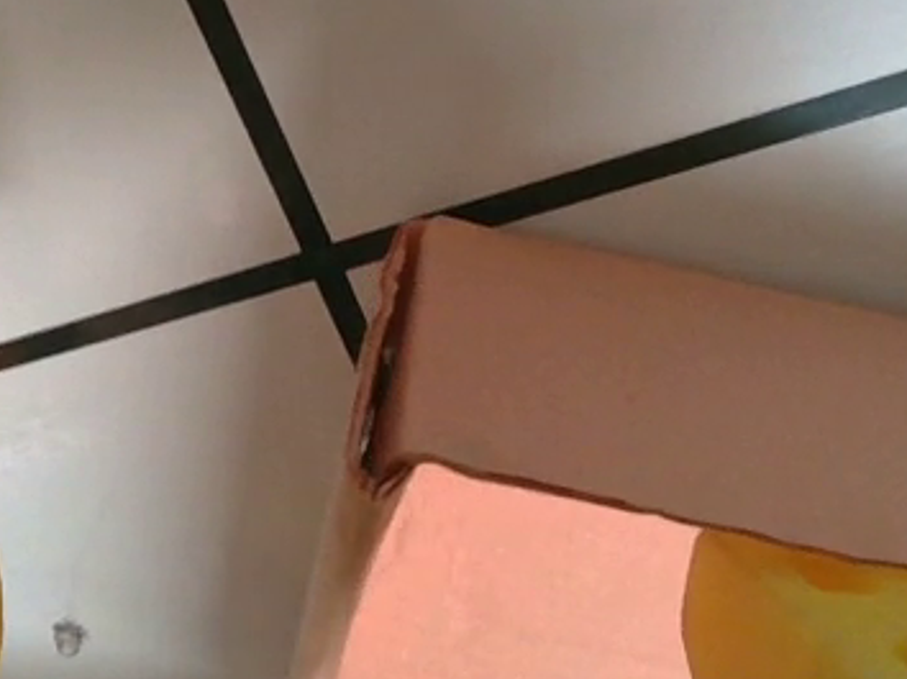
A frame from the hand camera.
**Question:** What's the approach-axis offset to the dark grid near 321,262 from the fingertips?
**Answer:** Roughly 3.7 cm.

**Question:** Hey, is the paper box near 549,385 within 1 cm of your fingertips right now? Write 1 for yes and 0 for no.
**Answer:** 0

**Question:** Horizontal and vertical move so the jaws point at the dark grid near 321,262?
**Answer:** Left 0.2 cm, up 1.2 cm.

